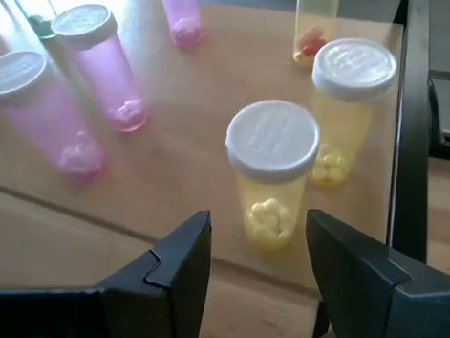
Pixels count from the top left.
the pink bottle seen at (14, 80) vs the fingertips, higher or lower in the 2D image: Higher.
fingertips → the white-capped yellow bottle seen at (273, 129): 0.036m.
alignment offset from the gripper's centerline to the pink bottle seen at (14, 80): Left 0.091m, up 0.046m.
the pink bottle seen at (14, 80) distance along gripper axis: 0.019m.
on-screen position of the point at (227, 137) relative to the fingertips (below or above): Above.
